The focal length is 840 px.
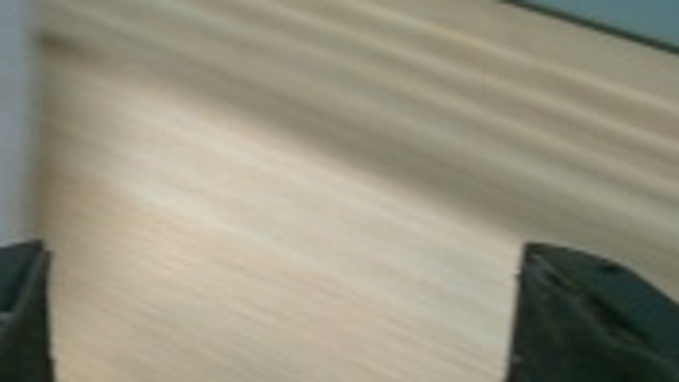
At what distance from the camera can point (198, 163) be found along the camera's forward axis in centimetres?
15.2

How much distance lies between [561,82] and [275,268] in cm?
6.1

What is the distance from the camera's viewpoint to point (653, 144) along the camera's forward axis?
14.9 cm

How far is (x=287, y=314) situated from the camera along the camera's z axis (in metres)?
0.135

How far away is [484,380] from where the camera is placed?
0.128 meters

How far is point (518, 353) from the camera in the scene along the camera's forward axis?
0.100 metres

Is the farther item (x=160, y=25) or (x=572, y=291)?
(x=160, y=25)

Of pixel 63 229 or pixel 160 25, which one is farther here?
pixel 160 25

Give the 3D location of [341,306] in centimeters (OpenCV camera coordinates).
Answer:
(0.0, 1.9, 13.5)

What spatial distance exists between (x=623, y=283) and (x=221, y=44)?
101 mm

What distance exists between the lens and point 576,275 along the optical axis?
91mm

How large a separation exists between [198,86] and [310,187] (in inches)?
1.28

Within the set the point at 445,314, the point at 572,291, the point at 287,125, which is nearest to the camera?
the point at 572,291

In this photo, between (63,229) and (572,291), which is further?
(63,229)

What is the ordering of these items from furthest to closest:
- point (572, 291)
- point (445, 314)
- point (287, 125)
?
point (287, 125), point (445, 314), point (572, 291)

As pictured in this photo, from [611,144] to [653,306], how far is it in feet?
0.224

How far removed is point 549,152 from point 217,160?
57mm

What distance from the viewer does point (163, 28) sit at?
0.561 ft

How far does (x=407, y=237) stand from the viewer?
0.142m

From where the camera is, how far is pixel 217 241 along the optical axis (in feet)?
0.468

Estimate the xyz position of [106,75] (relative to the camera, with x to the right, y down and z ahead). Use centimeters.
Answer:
(-4.7, -2.3, 16.5)

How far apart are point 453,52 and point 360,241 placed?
0.143 feet

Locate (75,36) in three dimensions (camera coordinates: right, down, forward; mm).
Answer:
(-55, -32, 171)
